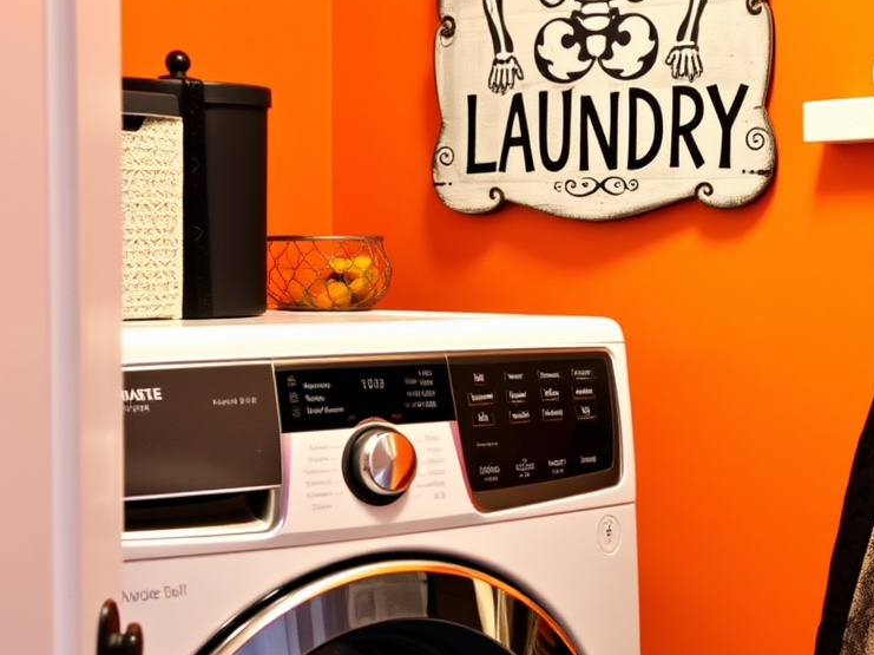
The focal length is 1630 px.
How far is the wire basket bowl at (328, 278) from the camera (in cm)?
208.6
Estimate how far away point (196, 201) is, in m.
1.814
